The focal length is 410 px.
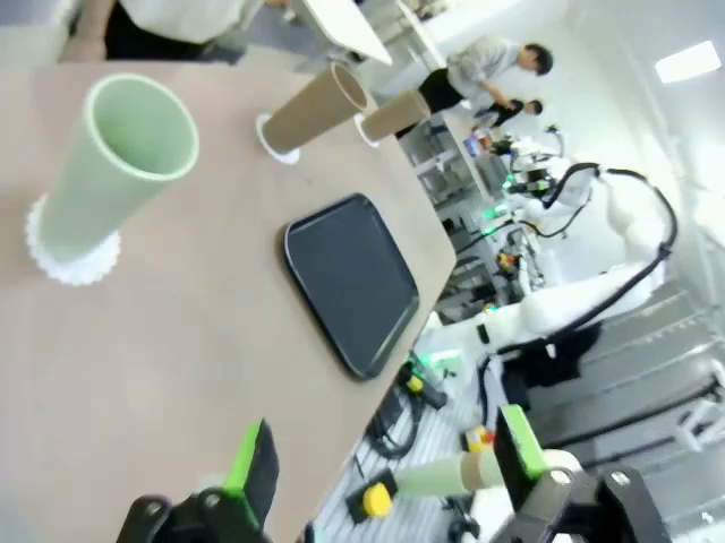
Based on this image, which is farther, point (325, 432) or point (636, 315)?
point (636, 315)

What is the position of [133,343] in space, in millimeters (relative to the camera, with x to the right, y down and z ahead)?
(-206, 58, 330)

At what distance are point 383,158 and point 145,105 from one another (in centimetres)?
80.8

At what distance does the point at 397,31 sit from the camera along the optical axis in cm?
347.2

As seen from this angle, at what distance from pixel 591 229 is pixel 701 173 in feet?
5.350

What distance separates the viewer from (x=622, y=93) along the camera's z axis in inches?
138.21

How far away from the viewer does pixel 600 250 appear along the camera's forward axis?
4.197 metres

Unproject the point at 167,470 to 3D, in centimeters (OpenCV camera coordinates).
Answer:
(-17.1, 16.7, 30.7)

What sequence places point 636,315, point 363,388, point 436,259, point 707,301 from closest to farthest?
1. point 363,388
2. point 436,259
3. point 707,301
4. point 636,315

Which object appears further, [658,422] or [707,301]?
[707,301]

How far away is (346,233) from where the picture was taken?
0.709 meters

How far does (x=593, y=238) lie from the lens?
13.720ft

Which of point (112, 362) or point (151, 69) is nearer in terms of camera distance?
point (112, 362)

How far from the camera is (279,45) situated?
274.7 centimetres

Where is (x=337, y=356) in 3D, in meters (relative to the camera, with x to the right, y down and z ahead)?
(-0.035, 0.109, 0.572)

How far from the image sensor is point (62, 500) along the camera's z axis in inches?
8.58

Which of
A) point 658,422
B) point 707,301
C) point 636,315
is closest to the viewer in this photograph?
point 658,422

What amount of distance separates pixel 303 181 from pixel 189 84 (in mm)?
246

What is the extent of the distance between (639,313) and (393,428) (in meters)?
4.485

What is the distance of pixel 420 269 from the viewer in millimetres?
938

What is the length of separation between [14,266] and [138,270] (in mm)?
129

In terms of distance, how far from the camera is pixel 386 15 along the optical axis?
136.11 inches

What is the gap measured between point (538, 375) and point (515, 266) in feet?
3.236
